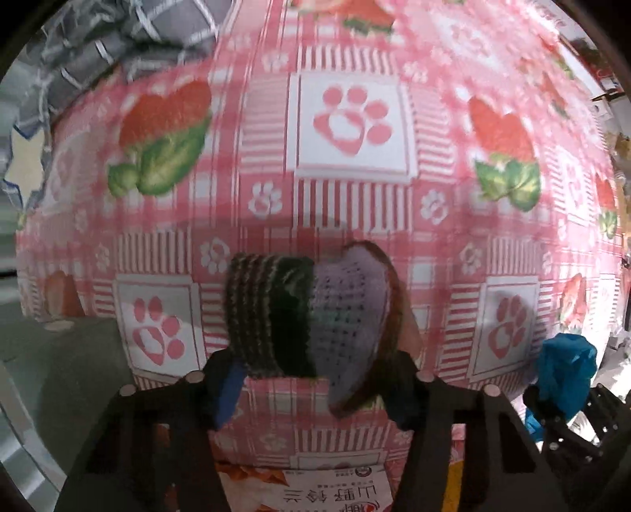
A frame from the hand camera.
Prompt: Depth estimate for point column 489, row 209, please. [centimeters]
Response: 13.0

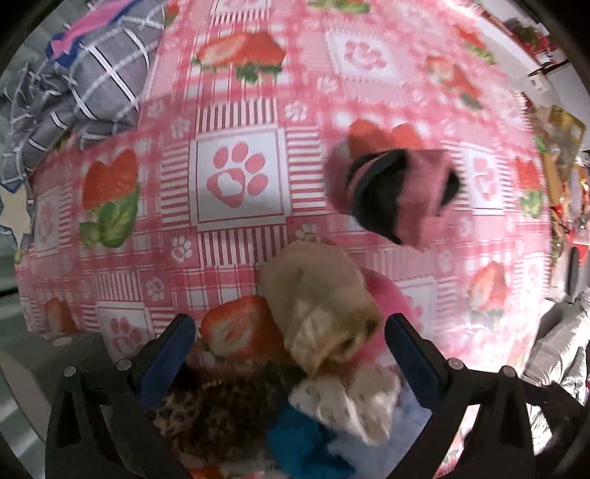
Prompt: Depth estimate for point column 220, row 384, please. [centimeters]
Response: 14.9

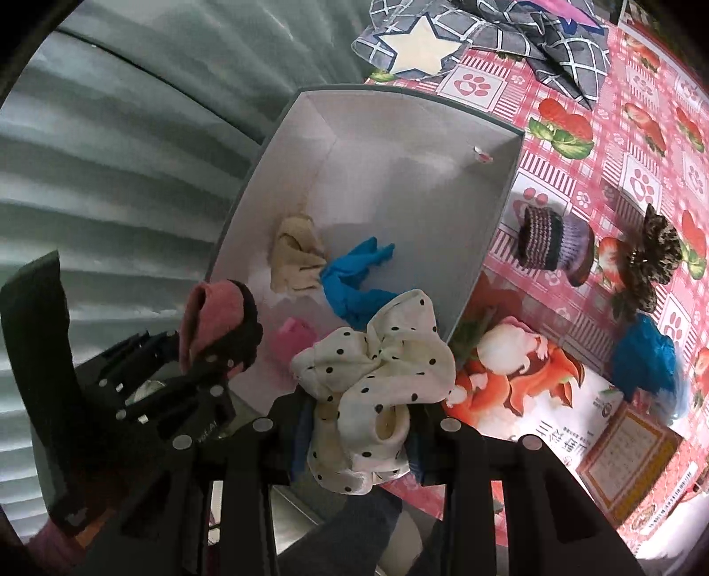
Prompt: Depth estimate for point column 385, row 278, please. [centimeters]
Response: 26.7

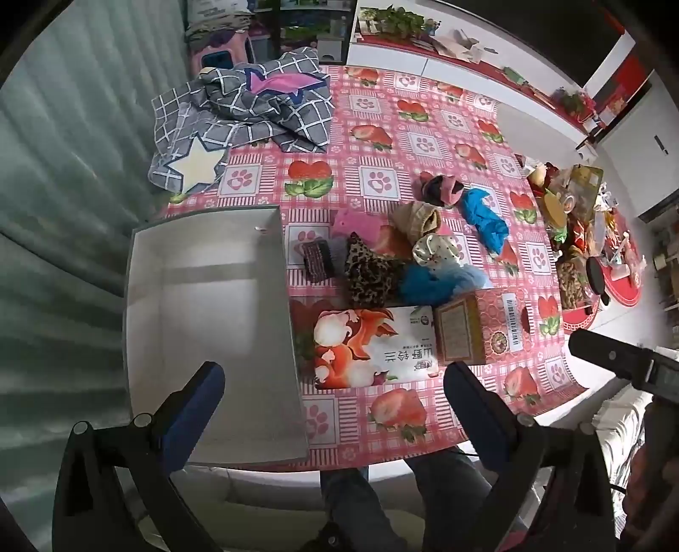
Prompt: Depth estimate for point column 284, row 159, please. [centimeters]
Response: 42.9

